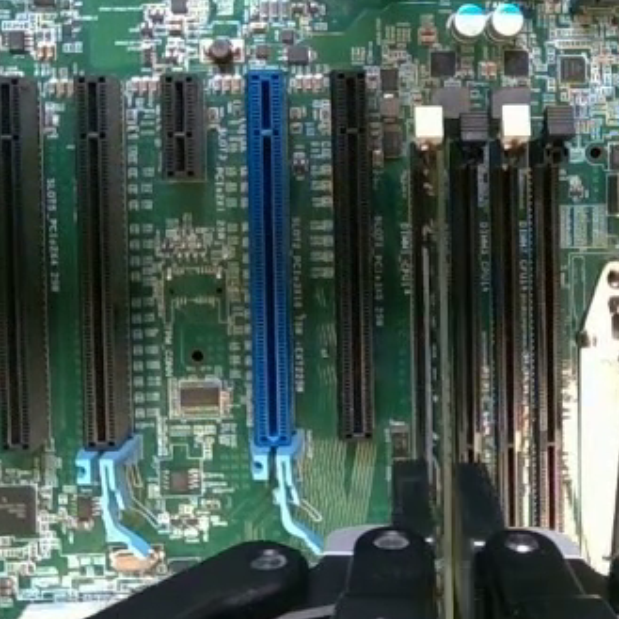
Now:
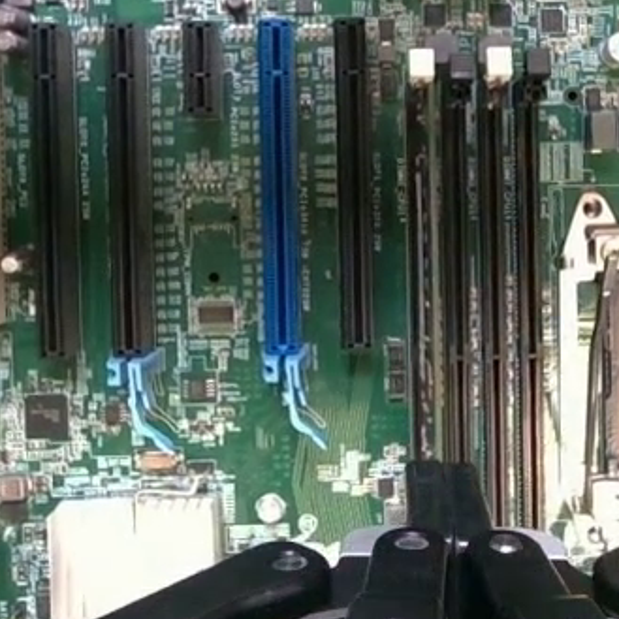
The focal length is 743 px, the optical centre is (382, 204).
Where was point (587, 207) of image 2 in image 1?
[612, 277]
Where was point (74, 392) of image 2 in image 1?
[42, 483]
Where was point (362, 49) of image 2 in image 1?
[361, 104]
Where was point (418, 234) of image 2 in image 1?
[424, 307]
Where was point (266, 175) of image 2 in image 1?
[255, 243]
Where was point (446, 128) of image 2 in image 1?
[456, 191]
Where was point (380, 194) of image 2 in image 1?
[382, 263]
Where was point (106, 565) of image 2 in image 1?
out of view
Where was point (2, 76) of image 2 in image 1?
out of view
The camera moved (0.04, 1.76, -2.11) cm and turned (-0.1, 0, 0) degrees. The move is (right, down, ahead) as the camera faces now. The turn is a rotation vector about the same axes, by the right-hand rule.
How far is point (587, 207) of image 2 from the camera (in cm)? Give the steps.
Same point in image 1: (612, 277)
Lens distortion: small
With the camera's turn undone = (612, 277) rotated by (0.1, 0, 0) degrees = (612, 276)
Shift in y = 276 - 207 = 69 px
Pixels from centre = 276 - 204 = 72 px
Depth = (focal length * move down - pixels from centre * move ahead) / shift = (743 * 1.76 - 72 * (-2.11)) / 69 = (1307.68 - (-151.92)) / 69 = 1459.6 / 69 = 21.2 cm
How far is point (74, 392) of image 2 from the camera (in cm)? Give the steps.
Same point in image 1: (42, 483)
Lens distortion: small
With the camera's turn undone = (42, 483) rotated by (0.1, 0, 0) degrees = (42, 482)
Shift in y = 482 - 392 = 90 px
Pixels from centre = 482 - 204 = 278 px
Depth = (focal length * move down - pixels from centre * move ahead) / shift = (743 * 1.76 - 278 * (-2.11)) / 90 = (1307.68 - (-586.58)) / 90 = 1894.26 / 90 = 21.0 cm
